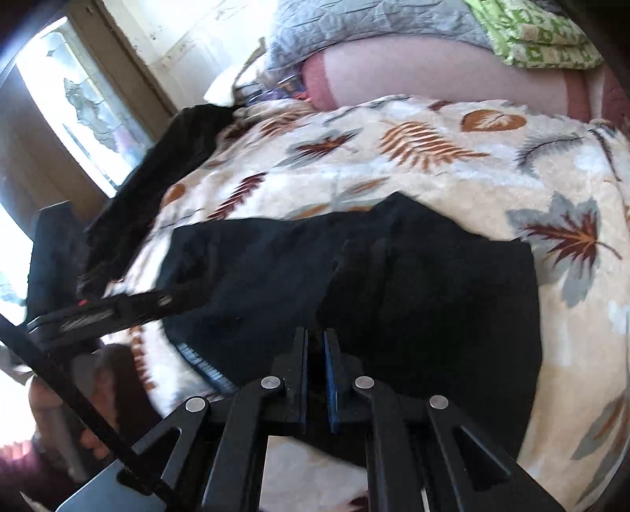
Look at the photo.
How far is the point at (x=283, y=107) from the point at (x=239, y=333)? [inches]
24.3 inches.
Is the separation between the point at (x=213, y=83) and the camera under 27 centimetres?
No.
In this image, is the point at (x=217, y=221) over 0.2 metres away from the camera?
Yes.
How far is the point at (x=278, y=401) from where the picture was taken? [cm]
6.9 centimetres.
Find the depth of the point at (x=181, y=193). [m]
0.475 metres.
